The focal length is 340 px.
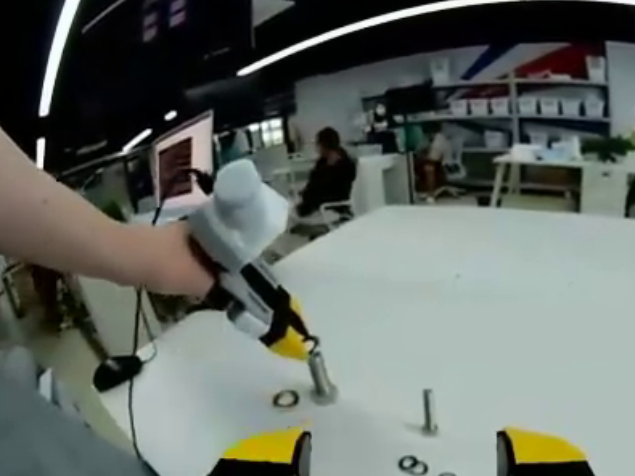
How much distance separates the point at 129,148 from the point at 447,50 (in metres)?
5.35

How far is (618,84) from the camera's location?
10.171 feet

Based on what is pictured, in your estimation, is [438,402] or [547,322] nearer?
[438,402]

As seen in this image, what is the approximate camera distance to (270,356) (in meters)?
0.49

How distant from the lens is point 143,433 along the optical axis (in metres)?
0.37

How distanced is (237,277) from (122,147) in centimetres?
567.1

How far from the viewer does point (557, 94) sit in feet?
12.57

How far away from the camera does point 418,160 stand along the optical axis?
169.83 inches

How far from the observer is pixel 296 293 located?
27.55 inches

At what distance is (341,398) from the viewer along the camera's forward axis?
1.233 feet

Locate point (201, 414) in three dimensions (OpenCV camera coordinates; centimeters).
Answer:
(-16.5, 22.2, 39.1)

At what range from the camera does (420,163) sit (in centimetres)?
431.1

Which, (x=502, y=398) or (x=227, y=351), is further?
(x=227, y=351)

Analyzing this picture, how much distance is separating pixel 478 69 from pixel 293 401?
227.98 inches

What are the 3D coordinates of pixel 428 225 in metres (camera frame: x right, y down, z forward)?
(0.329, -0.040, 0.981)

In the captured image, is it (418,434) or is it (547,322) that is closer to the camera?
(418,434)

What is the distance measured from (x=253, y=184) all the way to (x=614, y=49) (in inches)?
228.37
